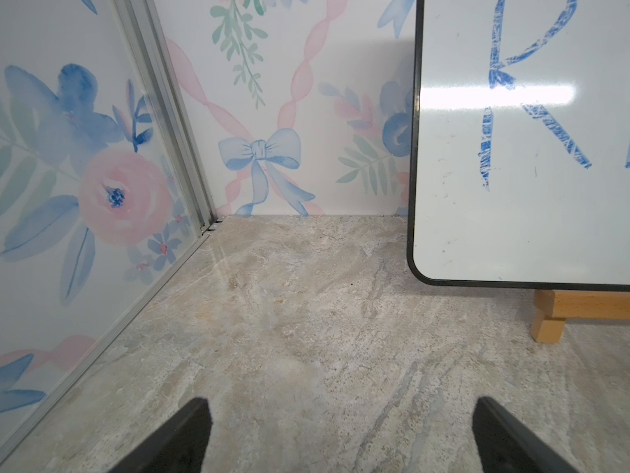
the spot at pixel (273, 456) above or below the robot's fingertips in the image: below
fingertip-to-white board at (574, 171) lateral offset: right: 183mm
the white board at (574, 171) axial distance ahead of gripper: 158mm
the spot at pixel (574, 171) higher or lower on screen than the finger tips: higher
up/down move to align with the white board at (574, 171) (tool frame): up: 43mm
